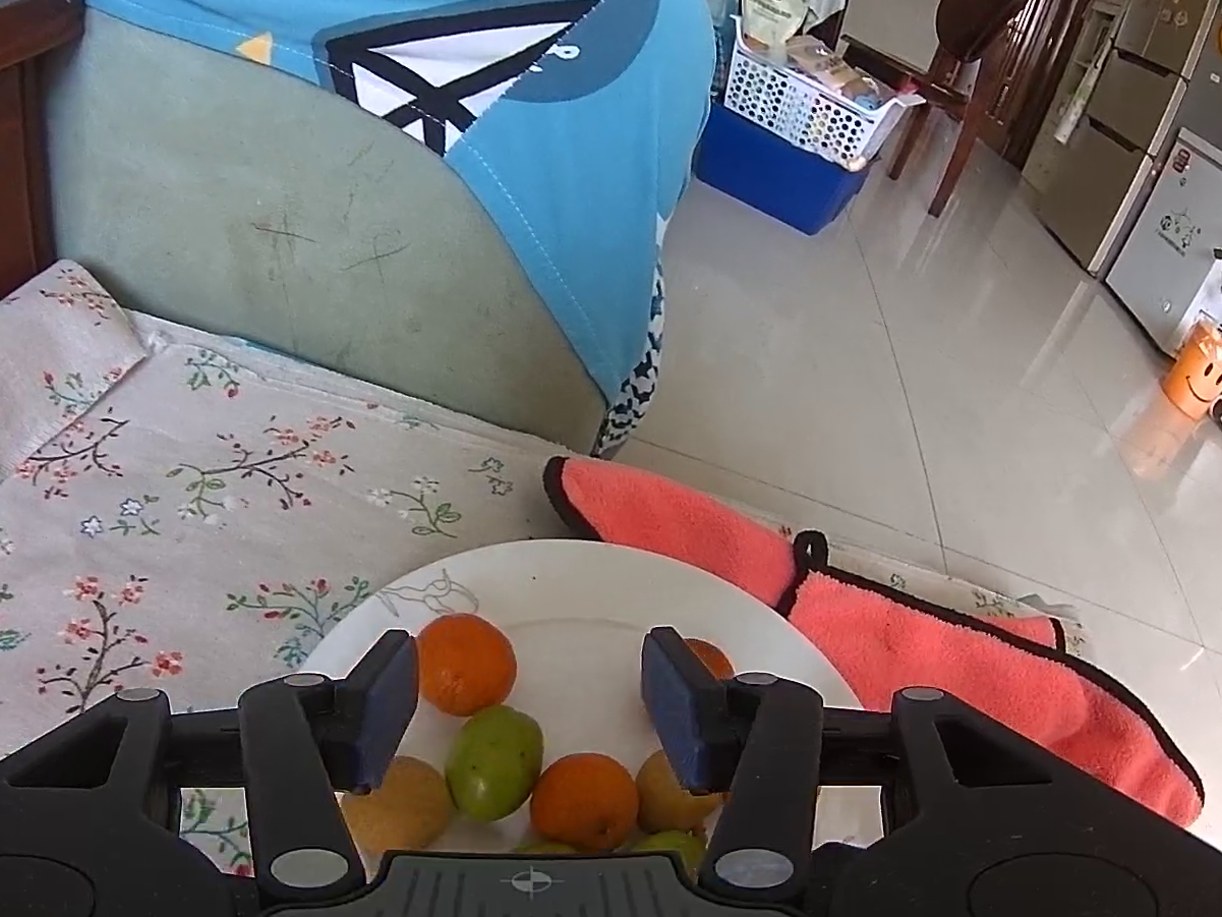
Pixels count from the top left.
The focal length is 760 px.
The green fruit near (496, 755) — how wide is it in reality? approx. 2.6 centimetres
